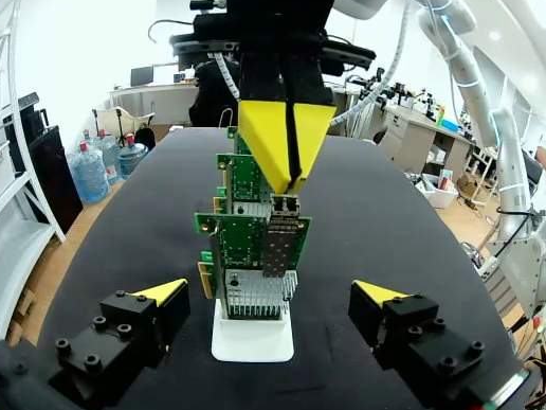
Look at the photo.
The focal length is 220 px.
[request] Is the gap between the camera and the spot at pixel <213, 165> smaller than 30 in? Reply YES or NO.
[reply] YES
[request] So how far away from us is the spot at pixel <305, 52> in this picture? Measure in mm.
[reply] 117 mm
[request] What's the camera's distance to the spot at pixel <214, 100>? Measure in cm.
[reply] 160.7 cm
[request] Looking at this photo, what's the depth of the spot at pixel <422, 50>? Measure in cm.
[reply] 206.8 cm
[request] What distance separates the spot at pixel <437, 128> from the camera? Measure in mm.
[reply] 1594 mm
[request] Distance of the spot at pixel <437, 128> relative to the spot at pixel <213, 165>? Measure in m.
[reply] 2.127 m
